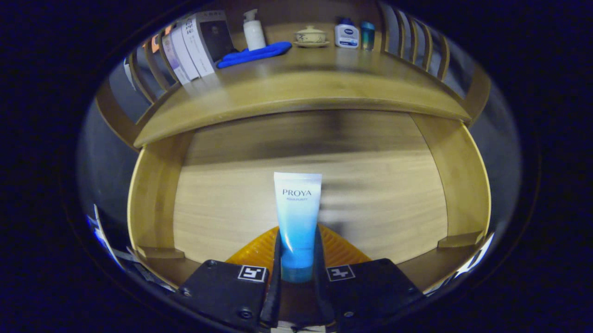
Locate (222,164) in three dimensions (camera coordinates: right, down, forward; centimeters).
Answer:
(-13.0, -0.9, 22.3)

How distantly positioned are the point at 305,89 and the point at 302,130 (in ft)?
0.42

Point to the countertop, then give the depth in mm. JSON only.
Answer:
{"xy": [296, 88], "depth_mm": 114}

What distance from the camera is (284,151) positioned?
0.730ft

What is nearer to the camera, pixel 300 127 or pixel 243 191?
pixel 243 191

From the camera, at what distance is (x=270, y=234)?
0.12 m

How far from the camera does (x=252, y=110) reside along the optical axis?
0.11 meters

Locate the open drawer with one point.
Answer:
(153, 203)

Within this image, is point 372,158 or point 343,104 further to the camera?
point 372,158

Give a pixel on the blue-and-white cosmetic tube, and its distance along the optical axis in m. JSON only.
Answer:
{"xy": [297, 217], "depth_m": 0.120}

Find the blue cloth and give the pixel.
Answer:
(255, 53)

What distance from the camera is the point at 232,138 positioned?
0.25 m

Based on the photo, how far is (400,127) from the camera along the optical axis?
221 millimetres

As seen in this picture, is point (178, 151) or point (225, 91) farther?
point (178, 151)

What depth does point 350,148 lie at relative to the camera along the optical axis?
21.1cm

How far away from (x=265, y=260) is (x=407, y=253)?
189mm

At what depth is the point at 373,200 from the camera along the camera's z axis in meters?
0.17

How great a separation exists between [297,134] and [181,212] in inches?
10.07

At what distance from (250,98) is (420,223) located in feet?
0.89

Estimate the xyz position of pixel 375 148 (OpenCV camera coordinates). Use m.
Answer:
(0.113, -0.036, 0.206)

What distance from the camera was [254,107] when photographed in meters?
0.11
